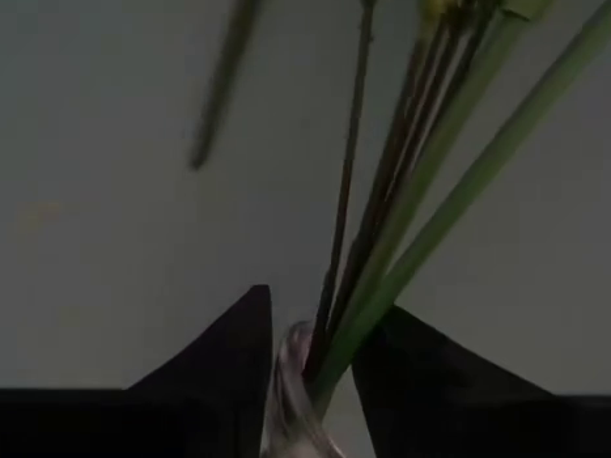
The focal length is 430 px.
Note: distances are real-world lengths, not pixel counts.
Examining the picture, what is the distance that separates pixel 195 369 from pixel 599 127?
4.72 inches

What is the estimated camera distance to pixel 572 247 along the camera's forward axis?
12.6 cm

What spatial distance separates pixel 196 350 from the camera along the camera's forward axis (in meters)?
0.07

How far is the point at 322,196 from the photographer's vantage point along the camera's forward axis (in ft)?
0.41

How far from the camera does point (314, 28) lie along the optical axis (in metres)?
0.12

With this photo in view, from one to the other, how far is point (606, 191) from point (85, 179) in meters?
0.15

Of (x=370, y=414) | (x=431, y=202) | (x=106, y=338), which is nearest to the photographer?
(x=370, y=414)

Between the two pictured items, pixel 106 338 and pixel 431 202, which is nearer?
pixel 431 202

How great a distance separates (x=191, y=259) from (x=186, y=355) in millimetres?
66

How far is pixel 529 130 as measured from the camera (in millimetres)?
116

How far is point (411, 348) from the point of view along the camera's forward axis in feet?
0.24

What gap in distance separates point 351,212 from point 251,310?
5.0 cm

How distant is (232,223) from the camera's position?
0.420 feet

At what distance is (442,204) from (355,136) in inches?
1.19

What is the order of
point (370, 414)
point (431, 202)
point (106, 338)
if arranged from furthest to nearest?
point (106, 338) > point (431, 202) > point (370, 414)

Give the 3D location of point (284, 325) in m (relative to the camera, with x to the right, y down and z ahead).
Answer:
(-0.007, 0.030, 0.134)

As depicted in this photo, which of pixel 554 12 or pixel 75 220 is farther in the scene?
pixel 75 220

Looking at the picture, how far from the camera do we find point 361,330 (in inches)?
3.66

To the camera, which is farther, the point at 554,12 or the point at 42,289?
the point at 42,289

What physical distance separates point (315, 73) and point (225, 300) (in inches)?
2.86

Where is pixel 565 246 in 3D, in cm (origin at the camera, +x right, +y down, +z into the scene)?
(7.3, 0.5, 12.6)

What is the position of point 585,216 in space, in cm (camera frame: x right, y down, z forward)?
(7.7, -0.3, 12.4)

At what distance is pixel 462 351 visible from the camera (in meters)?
0.07
